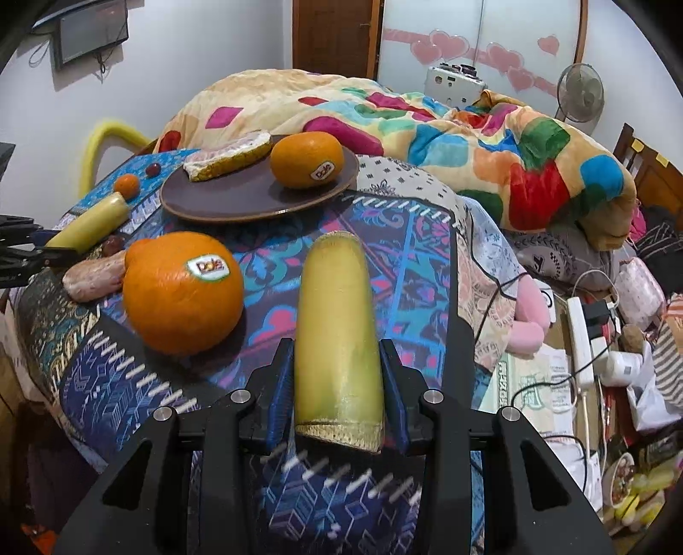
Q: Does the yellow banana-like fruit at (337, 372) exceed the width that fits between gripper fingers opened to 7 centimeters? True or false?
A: False.
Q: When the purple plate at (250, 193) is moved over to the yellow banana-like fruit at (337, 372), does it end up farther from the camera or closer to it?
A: Closer.
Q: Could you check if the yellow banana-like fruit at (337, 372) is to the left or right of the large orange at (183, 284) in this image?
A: Right.
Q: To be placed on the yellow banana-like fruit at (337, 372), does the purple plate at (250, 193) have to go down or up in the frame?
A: Down.
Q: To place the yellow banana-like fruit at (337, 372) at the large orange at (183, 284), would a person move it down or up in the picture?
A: Up.
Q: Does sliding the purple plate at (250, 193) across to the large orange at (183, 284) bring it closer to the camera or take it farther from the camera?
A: Closer.
